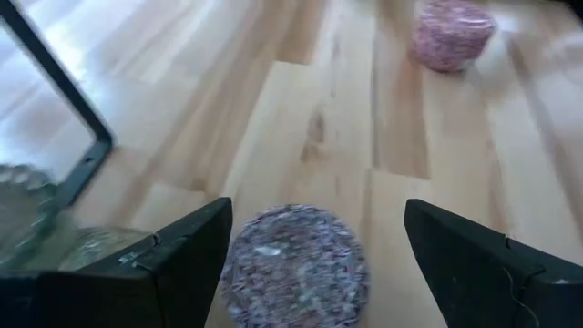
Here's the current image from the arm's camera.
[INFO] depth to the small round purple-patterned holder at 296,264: 0.11 metres.
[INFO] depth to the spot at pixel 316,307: 0.10 metres.
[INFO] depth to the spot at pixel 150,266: 0.06 metres.
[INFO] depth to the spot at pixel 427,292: 0.14 metres.
